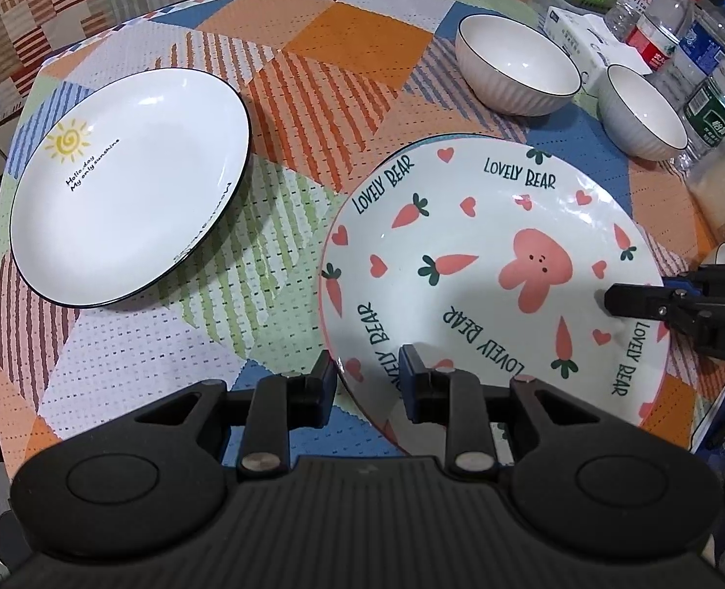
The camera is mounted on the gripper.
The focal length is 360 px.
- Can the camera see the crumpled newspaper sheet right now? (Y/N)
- N.
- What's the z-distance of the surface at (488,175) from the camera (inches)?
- ~8.1 in.
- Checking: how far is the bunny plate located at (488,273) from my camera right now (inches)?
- ~7.7 in.
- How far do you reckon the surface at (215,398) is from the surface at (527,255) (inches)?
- ~7.2 in.
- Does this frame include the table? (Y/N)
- Y.
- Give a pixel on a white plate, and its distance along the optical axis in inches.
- (127,185), 8.6 in
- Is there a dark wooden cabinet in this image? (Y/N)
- N.
